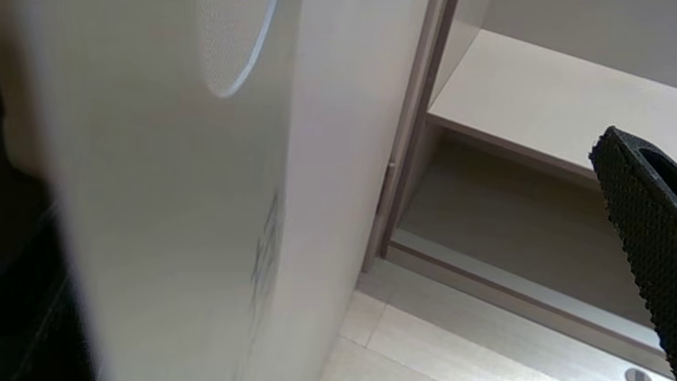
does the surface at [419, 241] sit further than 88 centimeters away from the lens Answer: yes
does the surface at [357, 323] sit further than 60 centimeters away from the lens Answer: yes
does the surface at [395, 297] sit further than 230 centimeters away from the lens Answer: no
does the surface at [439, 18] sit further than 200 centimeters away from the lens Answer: no
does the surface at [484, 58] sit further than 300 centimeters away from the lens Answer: no
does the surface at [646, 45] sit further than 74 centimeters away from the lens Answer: yes
